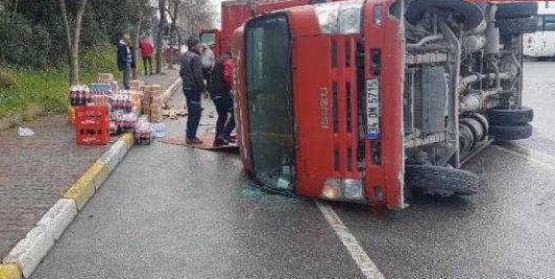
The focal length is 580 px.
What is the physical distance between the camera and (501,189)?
6.68 meters

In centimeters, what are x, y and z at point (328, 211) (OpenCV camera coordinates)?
(51, 72, 587)

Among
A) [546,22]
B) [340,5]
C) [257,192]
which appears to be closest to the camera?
[340,5]

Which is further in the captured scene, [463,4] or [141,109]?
[141,109]

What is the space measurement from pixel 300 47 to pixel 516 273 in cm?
282

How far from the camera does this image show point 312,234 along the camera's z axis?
5.23 m

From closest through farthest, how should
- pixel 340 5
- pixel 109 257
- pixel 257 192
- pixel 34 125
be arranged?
pixel 109 257, pixel 340 5, pixel 257 192, pixel 34 125

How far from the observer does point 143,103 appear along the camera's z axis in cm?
1300

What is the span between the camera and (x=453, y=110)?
20.5ft

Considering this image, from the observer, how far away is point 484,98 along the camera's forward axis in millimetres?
8023

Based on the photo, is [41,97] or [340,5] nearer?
[340,5]

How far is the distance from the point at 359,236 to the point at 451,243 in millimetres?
774

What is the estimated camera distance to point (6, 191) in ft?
20.4

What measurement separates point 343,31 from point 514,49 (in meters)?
4.66

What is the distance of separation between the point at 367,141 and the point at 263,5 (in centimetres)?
449

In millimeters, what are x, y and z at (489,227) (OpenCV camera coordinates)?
(1948, 805, 5380)

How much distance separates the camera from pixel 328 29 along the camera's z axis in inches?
220

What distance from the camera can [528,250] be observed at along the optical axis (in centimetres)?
479

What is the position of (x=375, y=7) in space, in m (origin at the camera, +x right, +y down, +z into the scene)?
(0.89, -1.20, 5.34)

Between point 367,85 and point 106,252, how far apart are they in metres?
2.74

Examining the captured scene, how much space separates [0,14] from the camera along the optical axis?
49.1ft

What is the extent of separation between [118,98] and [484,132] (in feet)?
19.4
